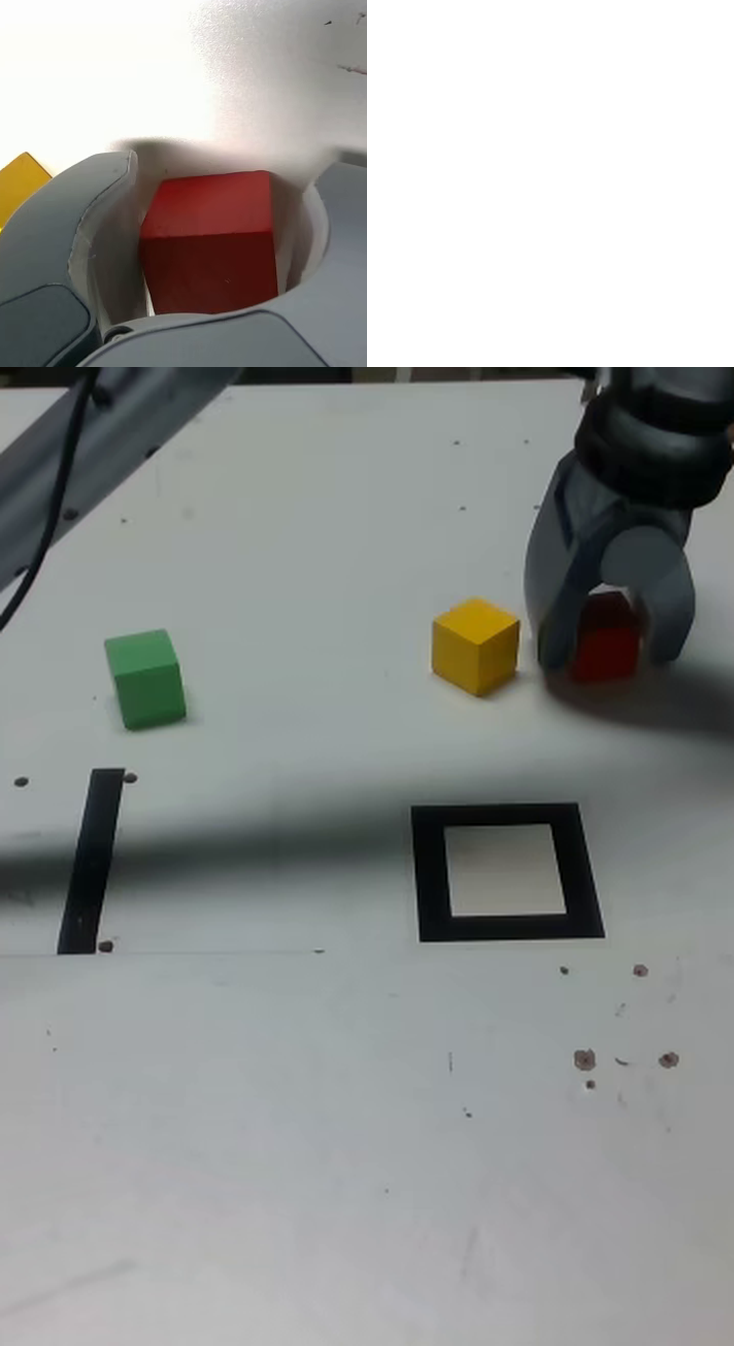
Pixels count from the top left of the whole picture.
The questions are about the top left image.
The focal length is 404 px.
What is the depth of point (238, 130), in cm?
13.9
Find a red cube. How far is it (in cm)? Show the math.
Location: (209, 240)
Edge pixels: (139, 247), (274, 240)
Size in pixels = sqrt((274 - 139)**2 + (247 - 240)**2) = 135 px
True size ~ 3.8 cm
Distance from the camera = focal length * true size / size in pixels = 404 * 3.8 / 135 = 11.4 cm
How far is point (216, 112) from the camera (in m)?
0.138
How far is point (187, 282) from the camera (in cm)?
12.1
